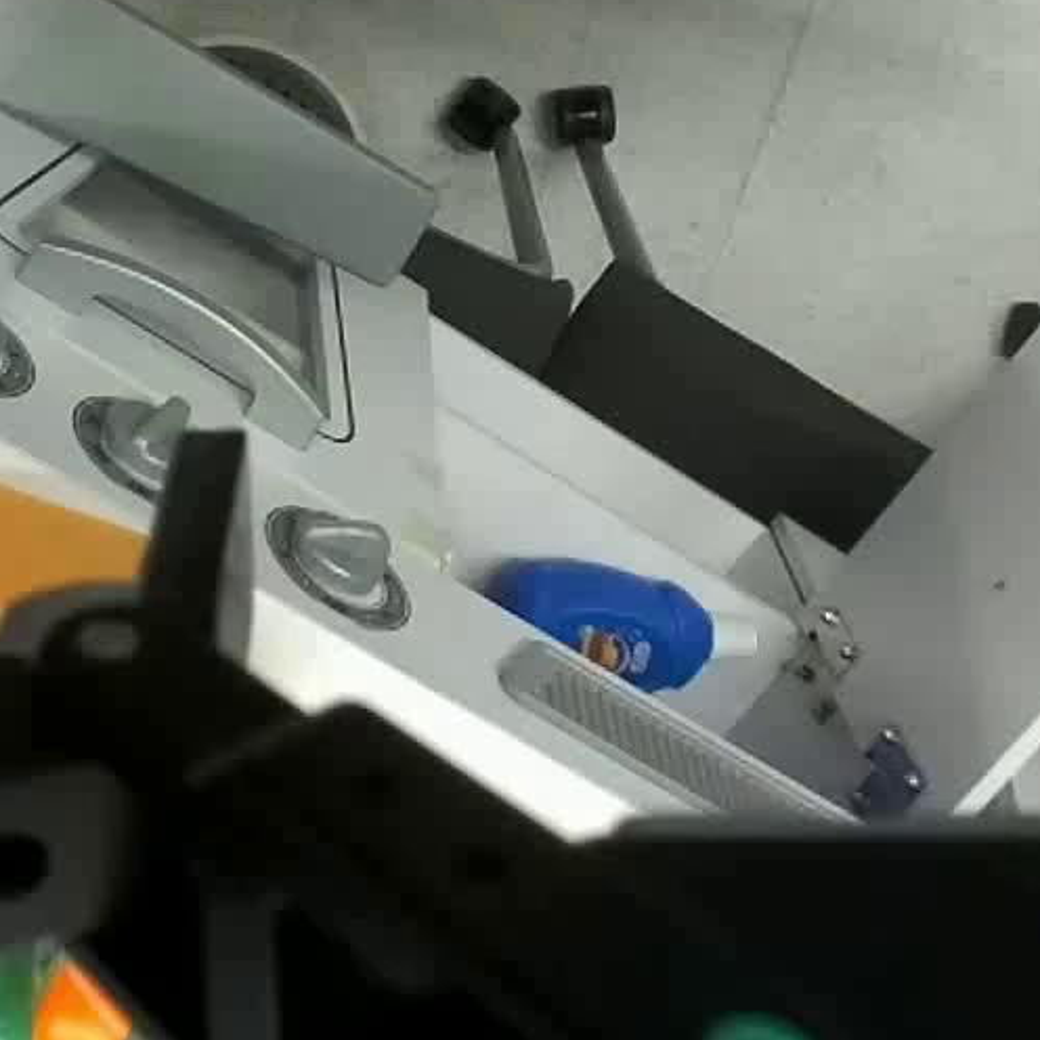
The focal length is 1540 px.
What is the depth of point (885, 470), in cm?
92.5
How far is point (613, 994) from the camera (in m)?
0.072
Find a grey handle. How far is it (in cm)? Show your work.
Pixel: (70, 273)
Endpoints: (41, 245), (321, 417)
Apparent span = sqrt((321 - 41)^2 + (417 - 245)^2) = 329 px
Real span ≈ 12.2 cm
Depth = focal length * real span / apparent span = 1540 * 12.2 / 329 = 57.1 cm
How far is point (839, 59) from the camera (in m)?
1.328
